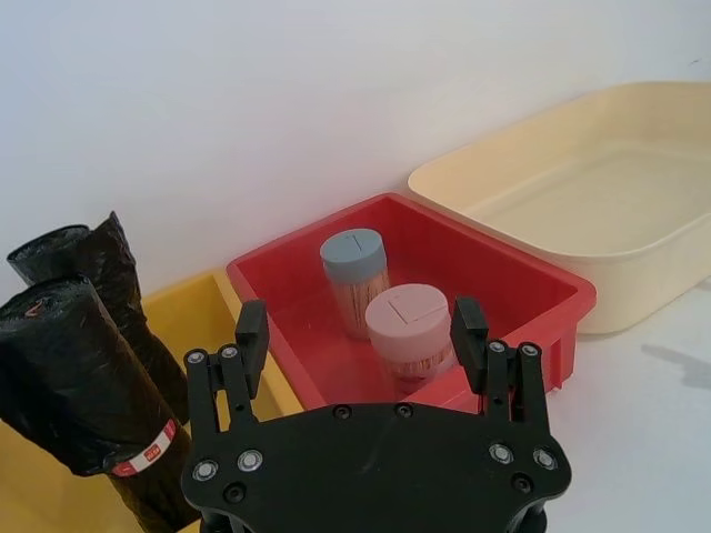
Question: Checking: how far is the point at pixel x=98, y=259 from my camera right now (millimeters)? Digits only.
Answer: 271

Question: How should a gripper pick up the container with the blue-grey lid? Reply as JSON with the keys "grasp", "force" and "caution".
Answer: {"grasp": "close the fingers around opposite sides of the container", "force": "gentle but firm", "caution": "keep it upright and avoid knocking the neighbouring container"}

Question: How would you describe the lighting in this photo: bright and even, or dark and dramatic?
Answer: Bright and fairly even

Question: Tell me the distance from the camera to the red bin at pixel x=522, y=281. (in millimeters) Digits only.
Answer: 325

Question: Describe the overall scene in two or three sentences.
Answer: A black two-fingered gripper reaches toward a row of open bins set against a plain white wall. The yellow bin on the left holds black plastic rolls, and the red one in the middle holds two small lidded containers of thin sticks. The cream-coloured bin on the right looks empty.

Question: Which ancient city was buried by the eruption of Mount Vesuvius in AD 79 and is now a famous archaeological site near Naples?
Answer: Pompeii

